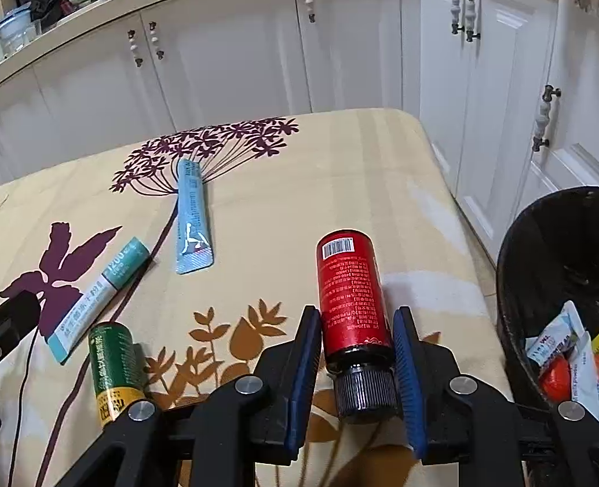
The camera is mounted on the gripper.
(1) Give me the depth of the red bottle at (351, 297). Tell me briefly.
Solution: 12.0 centimeters from the camera.
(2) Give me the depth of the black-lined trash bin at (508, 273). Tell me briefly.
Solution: 24.8 centimeters from the camera.
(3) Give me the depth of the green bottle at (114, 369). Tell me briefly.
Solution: 13.5 centimeters from the camera.
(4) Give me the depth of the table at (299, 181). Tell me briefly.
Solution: 23.1 centimeters from the camera.
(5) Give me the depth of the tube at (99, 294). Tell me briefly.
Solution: 18.3 centimeters from the camera.
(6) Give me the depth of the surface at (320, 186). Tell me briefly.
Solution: 22.2 centimeters from the camera.
